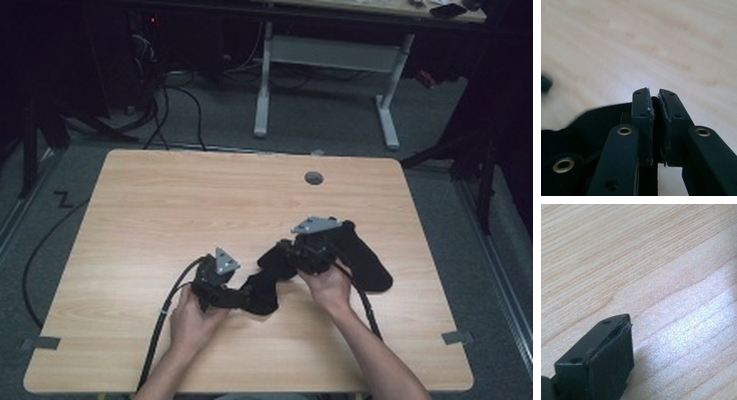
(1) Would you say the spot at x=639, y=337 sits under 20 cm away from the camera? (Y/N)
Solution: Y.
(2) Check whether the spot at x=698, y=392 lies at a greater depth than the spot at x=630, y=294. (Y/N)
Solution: N.
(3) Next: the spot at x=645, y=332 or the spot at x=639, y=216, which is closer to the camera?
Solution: The spot at x=645, y=332.
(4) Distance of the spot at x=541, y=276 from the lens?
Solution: 14.0 cm.
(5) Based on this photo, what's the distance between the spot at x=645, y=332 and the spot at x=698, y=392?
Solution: 3.5 cm.
